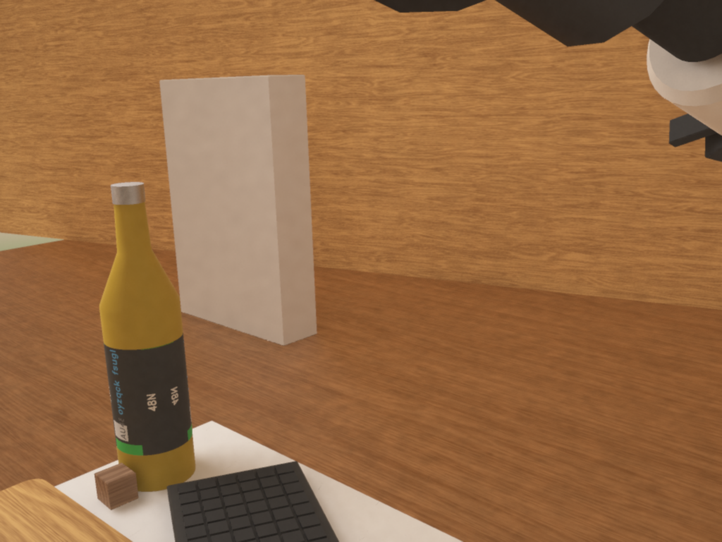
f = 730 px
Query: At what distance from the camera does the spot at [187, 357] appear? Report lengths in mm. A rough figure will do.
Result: 2821 millimeters
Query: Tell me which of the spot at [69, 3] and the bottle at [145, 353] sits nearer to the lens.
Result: The bottle at [145, 353]
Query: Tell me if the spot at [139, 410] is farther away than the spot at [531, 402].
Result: No
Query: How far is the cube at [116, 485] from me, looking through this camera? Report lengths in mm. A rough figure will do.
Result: 694 millimeters
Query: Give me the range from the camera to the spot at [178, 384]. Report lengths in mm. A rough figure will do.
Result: 720 millimeters
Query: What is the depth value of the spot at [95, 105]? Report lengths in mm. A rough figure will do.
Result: 4699 millimeters
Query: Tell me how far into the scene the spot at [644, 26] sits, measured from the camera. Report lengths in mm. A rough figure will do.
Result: 257 millimeters
